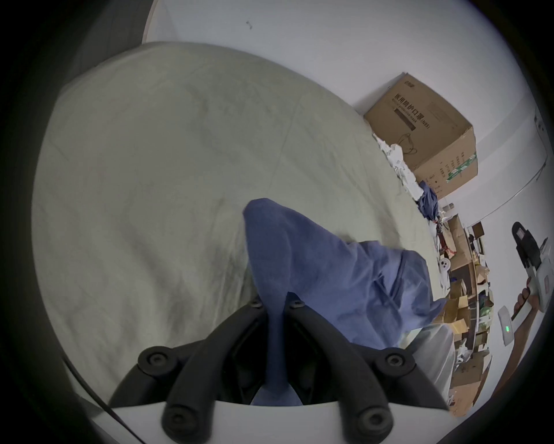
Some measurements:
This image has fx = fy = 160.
Say which is more distant from the camera: the spot at (271, 326) or the spot at (383, 190). Use a full sentence.
Answer: Of the spot at (271, 326) and the spot at (383, 190), the one sitting further away is the spot at (383, 190).
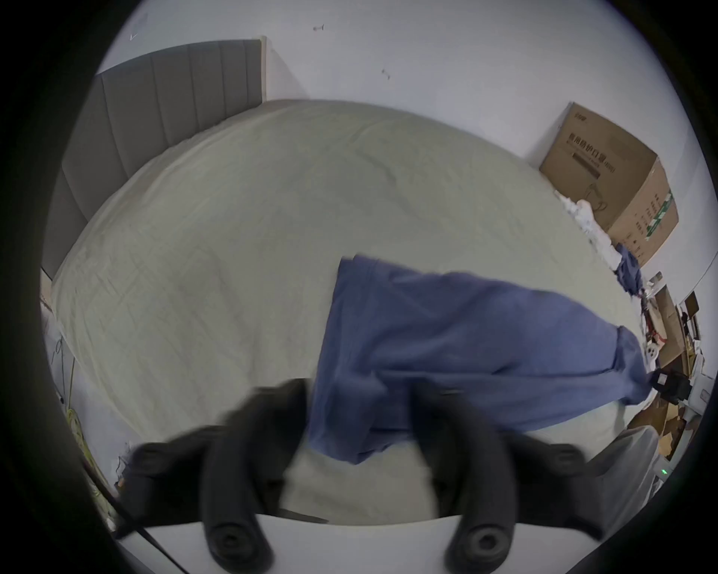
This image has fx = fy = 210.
Say which is more distant from the camera: the spot at (368, 185) or the spot at (331, 268). Use a full sentence.
Answer: Of the spot at (368, 185) and the spot at (331, 268), the one sitting further away is the spot at (368, 185).
